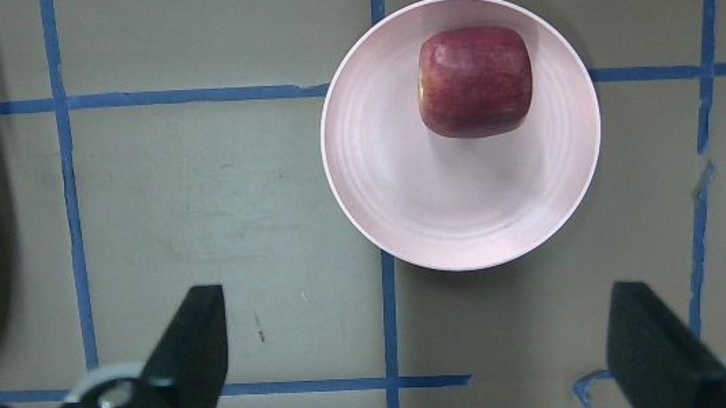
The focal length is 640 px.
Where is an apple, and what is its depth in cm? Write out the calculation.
Position in the image: (475, 70)
Opposite edges: (419, 81), (531, 81)
Apparent span = 531 - 419 = 112 px
True span: about 6.9 cm
Distance = focal length * true span / apparent span = 640 * 6.9 / 112 = 39.4 cm
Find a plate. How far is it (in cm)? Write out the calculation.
Position in the image: (442, 202)
Opposite edges: (321, 132), (599, 132)
Apparent span = 599 - 321 = 278 px
True span: about 19.6 cm
Distance = focal length * true span / apparent span = 640 * 19.6 / 278 = 45.1 cm
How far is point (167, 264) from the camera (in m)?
0.493
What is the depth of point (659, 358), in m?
0.120
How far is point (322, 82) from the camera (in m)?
0.470
